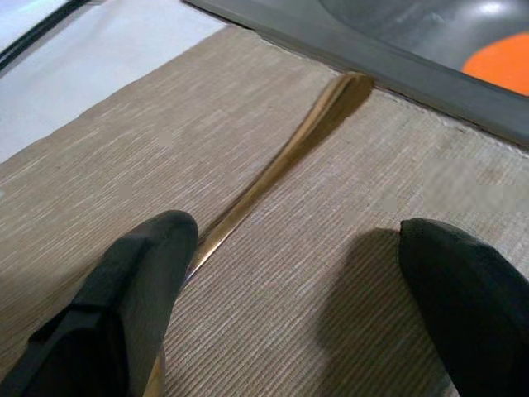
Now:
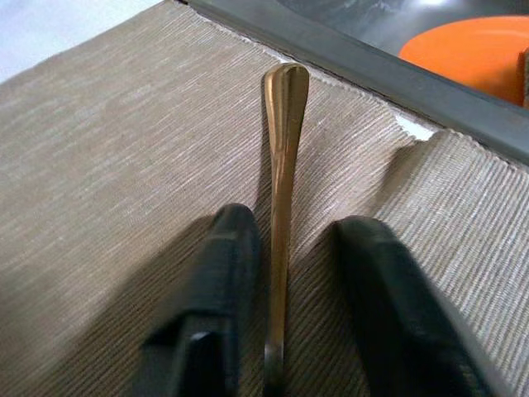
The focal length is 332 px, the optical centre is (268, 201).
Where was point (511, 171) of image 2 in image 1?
out of view
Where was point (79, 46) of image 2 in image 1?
[149, 75]
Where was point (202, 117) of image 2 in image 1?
[277, 142]
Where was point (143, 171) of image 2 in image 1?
[224, 199]
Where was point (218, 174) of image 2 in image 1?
[301, 201]
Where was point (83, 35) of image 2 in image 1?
[151, 63]
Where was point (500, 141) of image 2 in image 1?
out of view
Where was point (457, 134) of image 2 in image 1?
out of view
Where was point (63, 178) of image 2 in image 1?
[146, 206]
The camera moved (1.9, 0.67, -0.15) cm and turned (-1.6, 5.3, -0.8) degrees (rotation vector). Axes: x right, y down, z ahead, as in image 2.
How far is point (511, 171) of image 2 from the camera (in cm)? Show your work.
In image 1: out of view, so can't triangulate
Estimated depth ≈ 11.4 cm
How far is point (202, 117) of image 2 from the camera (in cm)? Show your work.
In image 1: (277, 142)
Lens distortion: small
Corrected for the turn = (277, 142) rotated by (1.6, -5.3, 0.8) degrees = (247, 132)
Disparity in x = 247 - 202 = 45 px
Pixels from centre = 247 - 268 = -21 px
Depth = (focal length · move right - pixels from centre · move ahead) / disparity = (332 · 1.9 - (-21) · (-0.15)) / 45 = (630.8 - 3.15) / 45 = 627.65 / 45 = 13.9 cm
